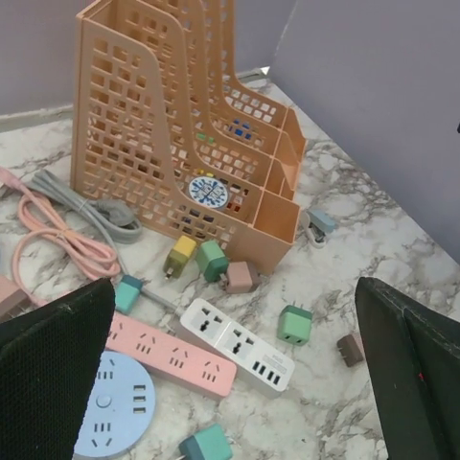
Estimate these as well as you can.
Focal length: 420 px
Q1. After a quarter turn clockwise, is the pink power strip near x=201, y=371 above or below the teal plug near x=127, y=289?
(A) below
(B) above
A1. A

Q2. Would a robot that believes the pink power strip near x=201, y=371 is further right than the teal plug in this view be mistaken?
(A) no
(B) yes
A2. A

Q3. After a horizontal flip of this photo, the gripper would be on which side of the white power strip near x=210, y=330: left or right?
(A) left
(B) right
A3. A

